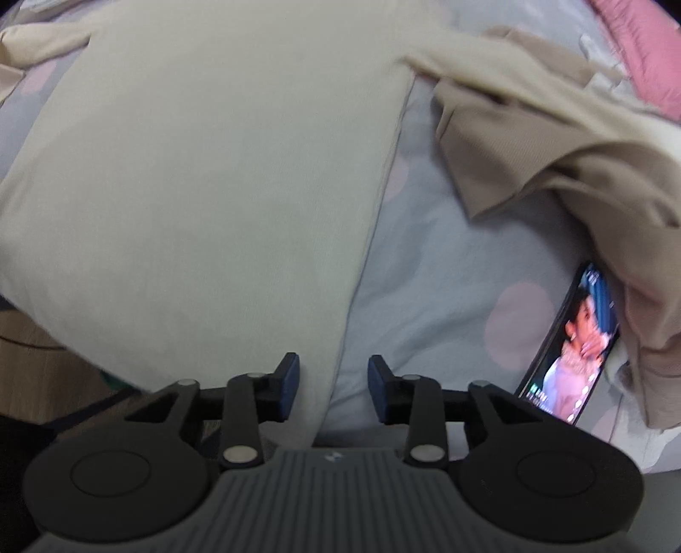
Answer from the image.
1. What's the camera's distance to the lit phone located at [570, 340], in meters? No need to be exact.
0.20 m.
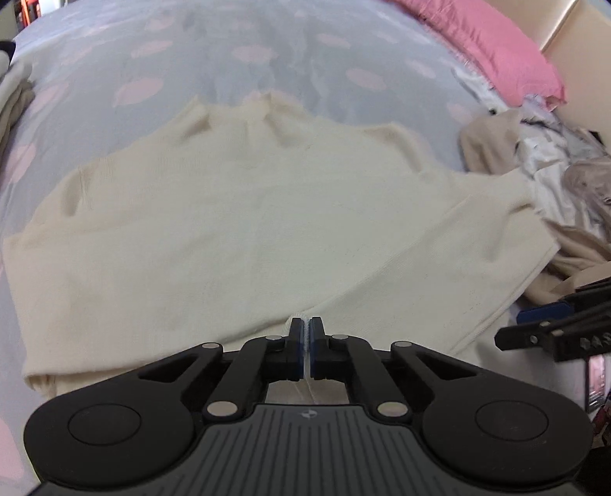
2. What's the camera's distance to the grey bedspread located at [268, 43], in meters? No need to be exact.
0.39 m.
